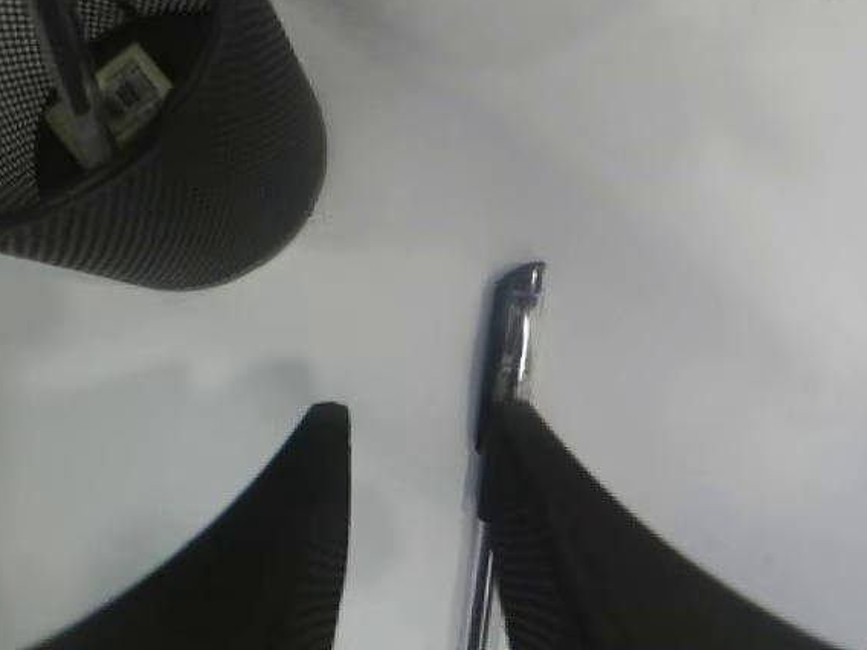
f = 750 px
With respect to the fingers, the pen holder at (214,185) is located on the left.
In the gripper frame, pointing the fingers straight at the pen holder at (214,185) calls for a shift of 1.5 inches to the left and 1.4 inches up.
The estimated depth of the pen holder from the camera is 5.6 inches.
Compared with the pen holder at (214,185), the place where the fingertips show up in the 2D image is lower.
